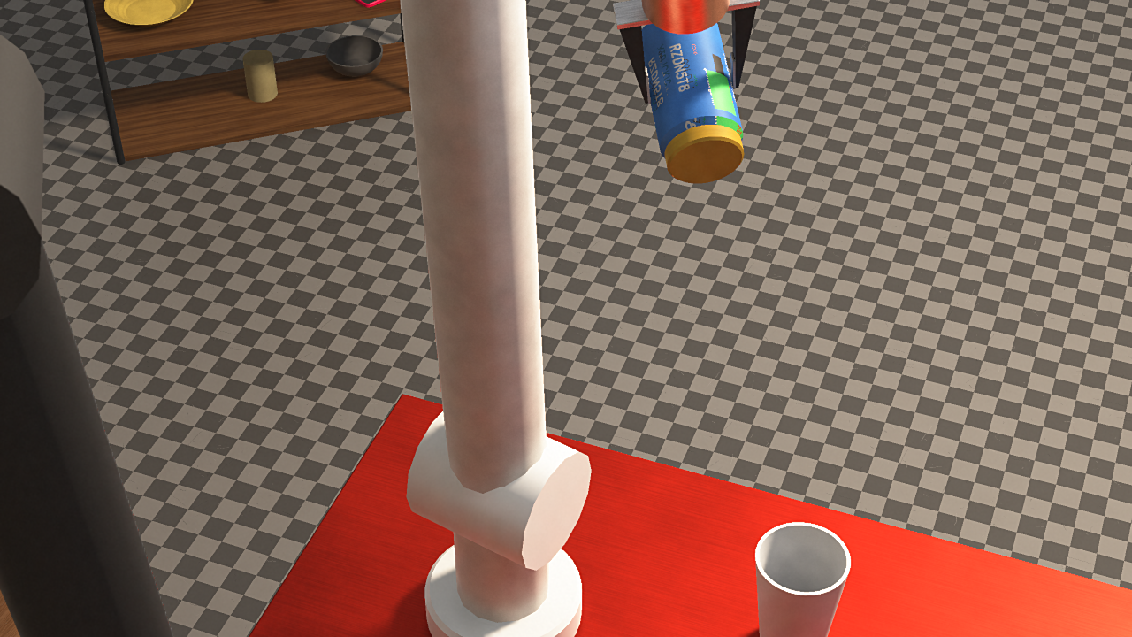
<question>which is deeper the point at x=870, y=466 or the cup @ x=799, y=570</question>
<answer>It would be the point at x=870, y=466.</answer>
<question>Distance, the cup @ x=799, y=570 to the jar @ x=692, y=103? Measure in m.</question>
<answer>Somewhere around 0.39 meters.</answer>
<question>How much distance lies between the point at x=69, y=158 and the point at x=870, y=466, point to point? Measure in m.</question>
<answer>Roughly 1.49 meters in a straight line.</answer>
